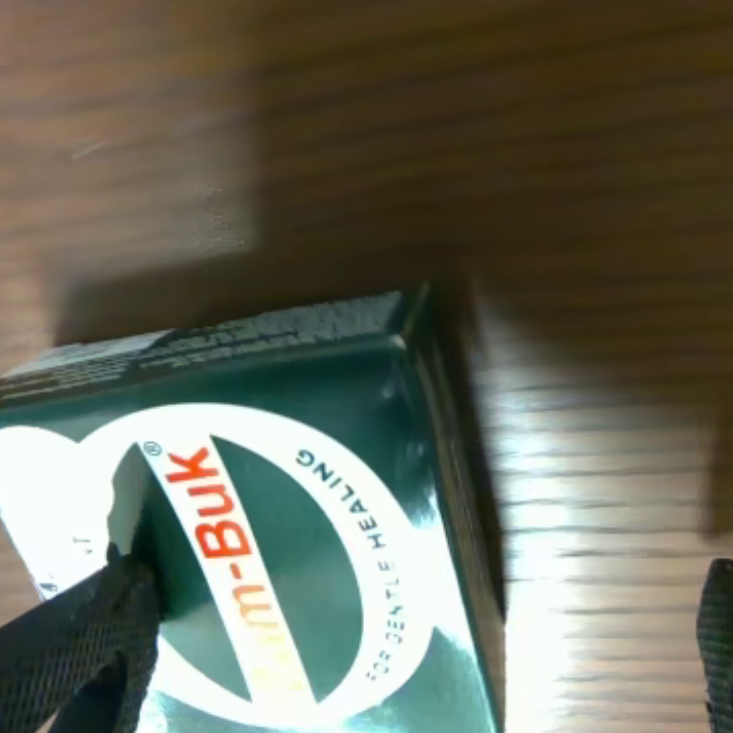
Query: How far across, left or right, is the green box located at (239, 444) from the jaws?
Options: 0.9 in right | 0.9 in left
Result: 0.9 in left
